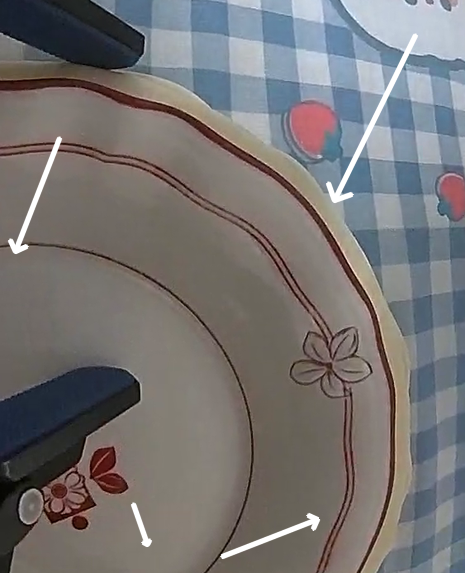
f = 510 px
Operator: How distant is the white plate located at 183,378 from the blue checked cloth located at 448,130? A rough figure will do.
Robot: 17 cm
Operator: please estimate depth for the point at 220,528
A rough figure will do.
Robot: 14 cm
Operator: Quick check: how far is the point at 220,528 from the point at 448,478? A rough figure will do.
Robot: 13 cm
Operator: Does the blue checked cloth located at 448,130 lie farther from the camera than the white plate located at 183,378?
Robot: Yes
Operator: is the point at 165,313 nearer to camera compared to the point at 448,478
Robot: Yes
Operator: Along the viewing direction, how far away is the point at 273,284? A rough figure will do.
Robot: 12 cm
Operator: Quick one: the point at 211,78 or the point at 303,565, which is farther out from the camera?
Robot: The point at 211,78
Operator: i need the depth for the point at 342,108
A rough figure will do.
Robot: 19 cm
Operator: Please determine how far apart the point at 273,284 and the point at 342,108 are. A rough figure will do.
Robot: 10 cm
